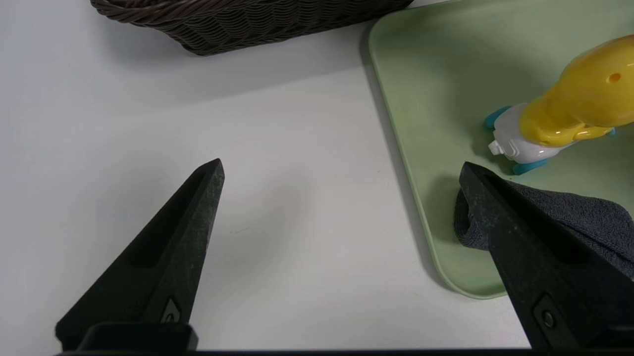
Input: 0.2 m: is point (481, 174) farther than that from the camera?
Output: no
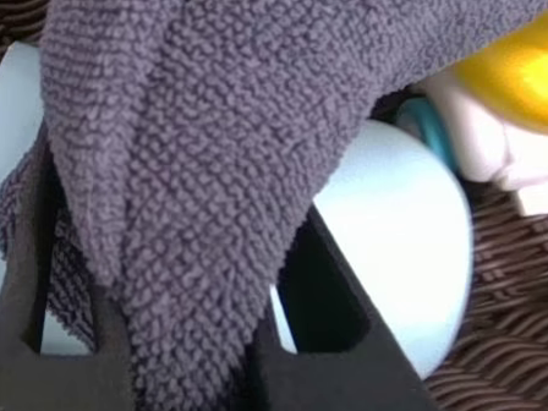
Input: 0.046 m: is point (49, 387) farther than that from the camera?
Output: yes
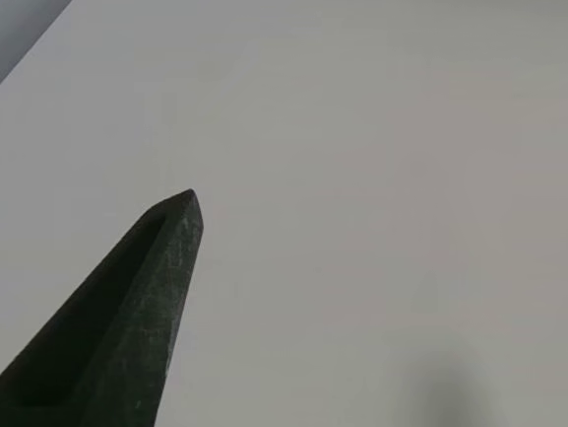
Input: 0.21 m: is point (387, 115) farther than that from the camera?
Output: yes
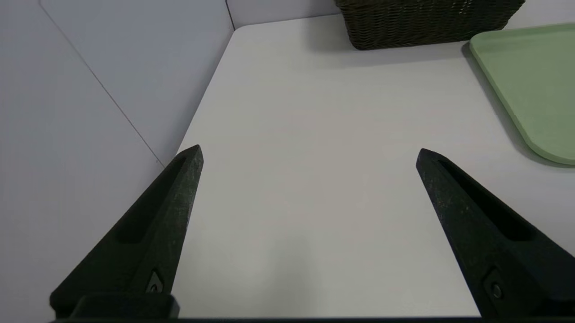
Input: 0.11 m: is point (572, 231) farther than that from the camera?
Output: yes
